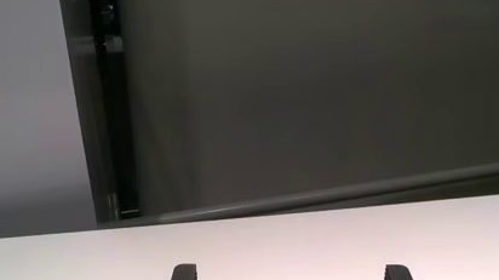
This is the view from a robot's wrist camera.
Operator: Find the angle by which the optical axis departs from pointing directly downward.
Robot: 72°
